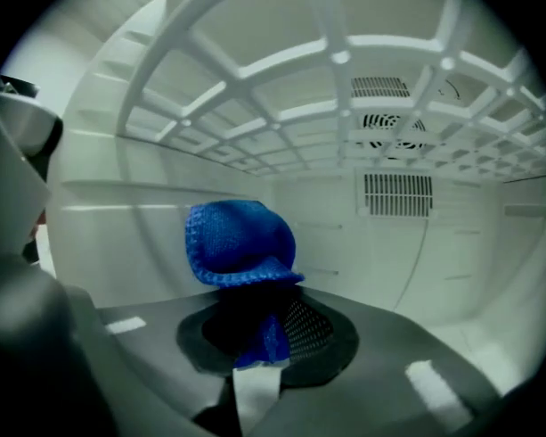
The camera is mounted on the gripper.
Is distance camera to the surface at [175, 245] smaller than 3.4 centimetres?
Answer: no
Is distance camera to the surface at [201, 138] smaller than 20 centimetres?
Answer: yes
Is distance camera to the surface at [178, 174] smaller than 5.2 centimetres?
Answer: no
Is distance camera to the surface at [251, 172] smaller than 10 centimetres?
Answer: no
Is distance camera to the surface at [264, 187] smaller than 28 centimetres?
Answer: yes
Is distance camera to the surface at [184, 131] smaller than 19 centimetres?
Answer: yes
